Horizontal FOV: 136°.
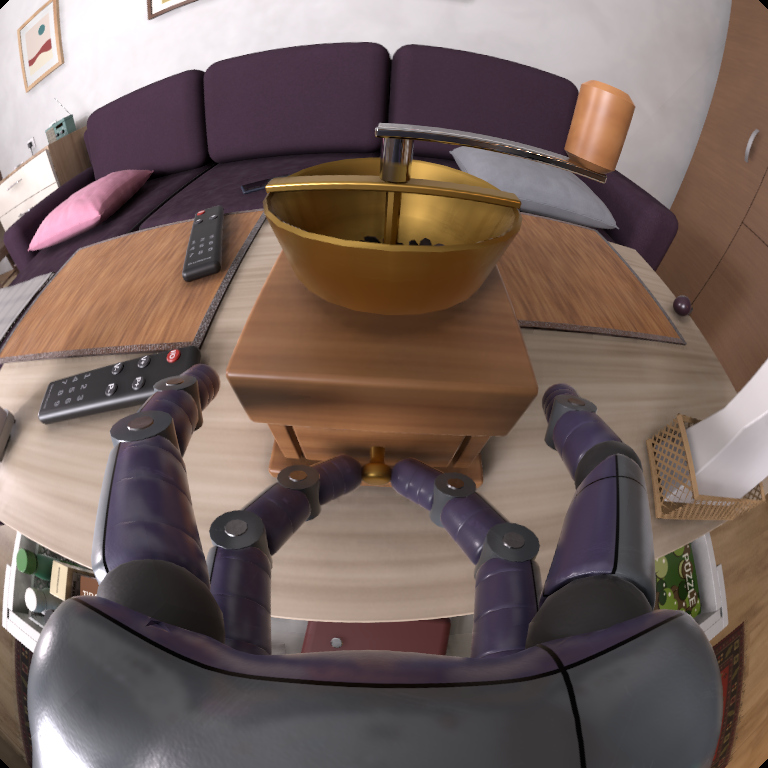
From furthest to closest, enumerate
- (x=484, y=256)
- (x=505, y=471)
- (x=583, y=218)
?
(x=583, y=218), (x=505, y=471), (x=484, y=256)

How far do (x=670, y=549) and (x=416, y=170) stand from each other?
310 mm

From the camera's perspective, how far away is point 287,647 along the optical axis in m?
0.272

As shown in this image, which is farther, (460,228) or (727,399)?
(727,399)

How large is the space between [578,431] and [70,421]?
0.363 m

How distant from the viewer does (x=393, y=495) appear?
186 mm

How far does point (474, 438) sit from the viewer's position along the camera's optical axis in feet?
0.500

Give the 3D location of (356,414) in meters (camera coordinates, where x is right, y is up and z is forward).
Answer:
(-0.011, -0.012, 0.128)

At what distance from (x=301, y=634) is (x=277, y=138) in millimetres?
1345

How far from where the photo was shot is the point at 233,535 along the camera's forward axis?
9.5 centimetres

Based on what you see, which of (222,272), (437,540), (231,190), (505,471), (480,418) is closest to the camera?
(480,418)

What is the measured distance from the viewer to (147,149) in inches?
32.52

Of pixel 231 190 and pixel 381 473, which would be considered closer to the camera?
pixel 381 473

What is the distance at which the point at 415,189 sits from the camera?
0.104 metres

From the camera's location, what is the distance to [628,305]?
319 millimetres

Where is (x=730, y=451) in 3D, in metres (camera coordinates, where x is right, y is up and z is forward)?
(0.233, -0.045, 0.124)

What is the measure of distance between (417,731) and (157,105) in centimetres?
158.4

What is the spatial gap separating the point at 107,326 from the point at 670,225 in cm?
120.4

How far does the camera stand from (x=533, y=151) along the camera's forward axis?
0.279 feet

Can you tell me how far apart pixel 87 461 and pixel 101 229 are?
101.9 cm

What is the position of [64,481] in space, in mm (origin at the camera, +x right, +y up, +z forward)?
(-259, -79, 162)

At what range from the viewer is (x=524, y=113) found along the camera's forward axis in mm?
779

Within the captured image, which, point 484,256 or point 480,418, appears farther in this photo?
point 480,418
